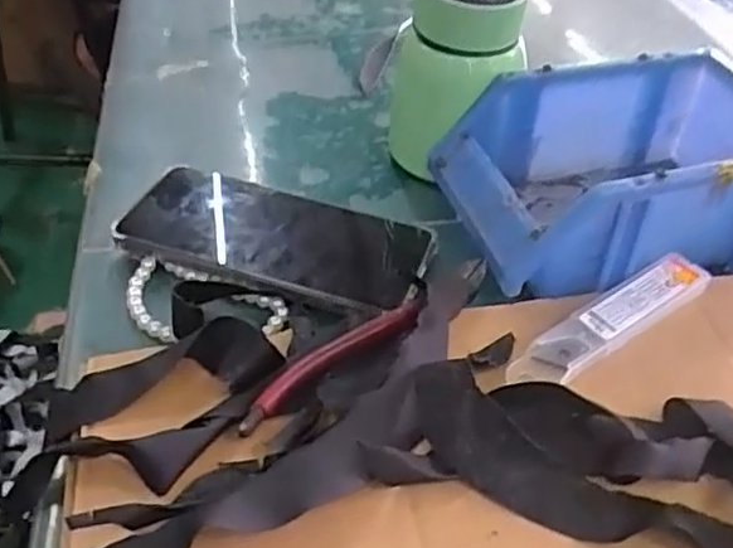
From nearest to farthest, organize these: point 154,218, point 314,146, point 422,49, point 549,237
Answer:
1. point 549,237
2. point 154,218
3. point 422,49
4. point 314,146

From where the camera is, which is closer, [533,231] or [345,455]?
[345,455]

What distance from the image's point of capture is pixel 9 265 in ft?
5.35

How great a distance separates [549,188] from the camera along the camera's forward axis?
500 mm

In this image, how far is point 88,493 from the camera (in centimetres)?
30.7

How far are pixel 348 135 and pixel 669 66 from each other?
0.21 m

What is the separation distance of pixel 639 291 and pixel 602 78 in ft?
0.49

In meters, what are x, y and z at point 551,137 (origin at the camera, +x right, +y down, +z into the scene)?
(0.114, -0.084, 0.479)

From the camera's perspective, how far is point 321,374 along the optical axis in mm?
340

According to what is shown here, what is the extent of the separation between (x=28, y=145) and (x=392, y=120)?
6.214 feet

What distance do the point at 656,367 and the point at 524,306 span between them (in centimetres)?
6.8

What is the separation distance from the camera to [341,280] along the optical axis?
1.315 ft

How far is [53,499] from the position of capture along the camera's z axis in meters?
0.31

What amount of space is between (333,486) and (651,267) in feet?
0.67

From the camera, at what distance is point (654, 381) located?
1.184 ft

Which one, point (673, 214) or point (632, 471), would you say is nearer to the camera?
point (632, 471)

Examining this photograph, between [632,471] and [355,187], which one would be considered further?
[355,187]

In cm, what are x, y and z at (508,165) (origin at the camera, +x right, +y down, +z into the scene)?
(8.7, -6.7, 47.7)

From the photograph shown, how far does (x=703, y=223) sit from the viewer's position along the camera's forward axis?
1.323ft

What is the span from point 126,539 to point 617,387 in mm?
218

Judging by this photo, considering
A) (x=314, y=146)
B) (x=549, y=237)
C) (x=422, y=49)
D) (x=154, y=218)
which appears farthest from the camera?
(x=314, y=146)

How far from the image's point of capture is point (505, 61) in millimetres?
454

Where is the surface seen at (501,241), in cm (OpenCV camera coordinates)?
(6.9, -1.7, 39.3)
